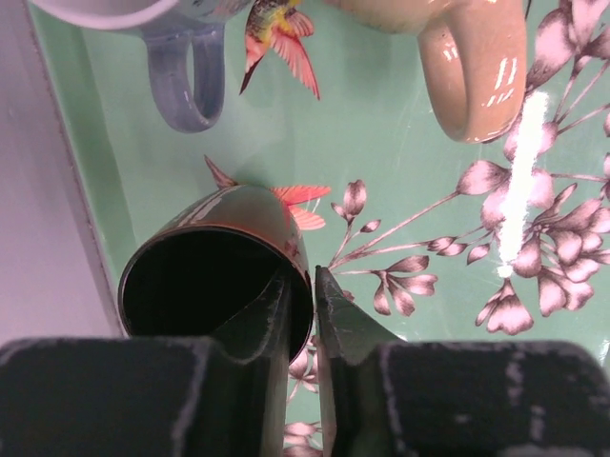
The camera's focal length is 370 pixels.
> Suppose the photo is turned upside down. Does the grey-blue handle end up nearer the top than the blue mug at (172,26)?
Yes.
> With 12 o'clock as straight ahead, which is closer to the direction of the blue mug at (172,26) for a viewer in front of the camera looking back at it: 9 o'clock or 3 o'clock?
3 o'clock.
> Suppose someone mistakenly exchanged the positions of the tan mug at (471,40) and the grey-blue handle. Would the grey-blue handle end up on the right or left of the tan mug at (471,40) from this camera's view?
Right.
> Turned a quarter turn counterclockwise, would the tan mug at (471,40) sit above the grey-blue handle in the picture?
Yes.
